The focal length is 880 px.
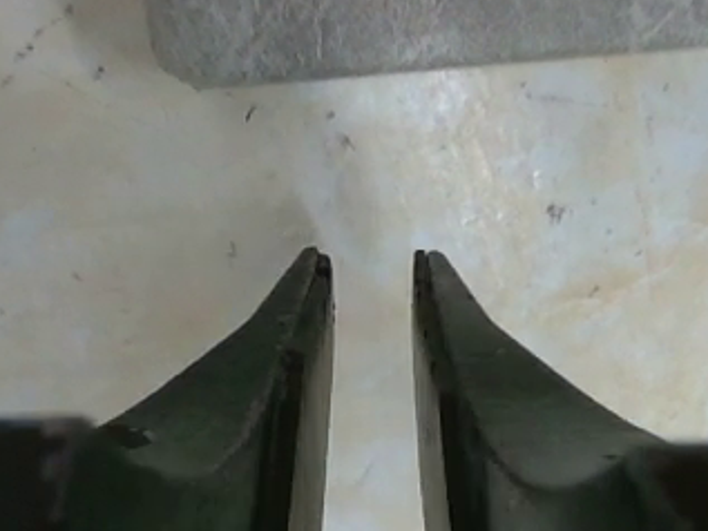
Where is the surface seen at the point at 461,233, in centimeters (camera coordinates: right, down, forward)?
(2.3, -0.7, 18.5)

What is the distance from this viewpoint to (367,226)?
178 mm

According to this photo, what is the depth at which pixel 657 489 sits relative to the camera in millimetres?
34

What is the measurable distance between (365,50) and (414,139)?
47 mm

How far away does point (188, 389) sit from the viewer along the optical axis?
92mm

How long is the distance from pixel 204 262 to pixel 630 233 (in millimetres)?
96

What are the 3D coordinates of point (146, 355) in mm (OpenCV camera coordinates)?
(-40, 17, 172)

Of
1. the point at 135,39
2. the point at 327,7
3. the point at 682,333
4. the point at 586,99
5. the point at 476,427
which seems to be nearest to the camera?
the point at 476,427

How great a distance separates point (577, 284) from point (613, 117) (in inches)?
1.50

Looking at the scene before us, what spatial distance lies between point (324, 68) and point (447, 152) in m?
0.054

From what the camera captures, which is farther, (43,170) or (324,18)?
(43,170)

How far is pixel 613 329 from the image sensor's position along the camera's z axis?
7.96 inches

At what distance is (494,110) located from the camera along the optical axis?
18.0 cm

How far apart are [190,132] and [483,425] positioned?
101 millimetres

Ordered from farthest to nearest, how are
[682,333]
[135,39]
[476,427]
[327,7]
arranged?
[682,333]
[135,39]
[327,7]
[476,427]

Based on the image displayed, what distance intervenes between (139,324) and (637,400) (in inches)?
4.58

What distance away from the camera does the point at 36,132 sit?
0.510 ft

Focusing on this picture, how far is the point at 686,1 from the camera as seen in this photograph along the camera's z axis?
145 mm

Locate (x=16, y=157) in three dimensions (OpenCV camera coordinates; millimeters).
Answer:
(-60, -19, 156)

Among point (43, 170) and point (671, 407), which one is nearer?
point (43, 170)

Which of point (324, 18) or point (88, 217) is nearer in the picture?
point (324, 18)

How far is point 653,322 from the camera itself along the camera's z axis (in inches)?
8.07

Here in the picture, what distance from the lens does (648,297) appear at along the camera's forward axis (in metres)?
0.203
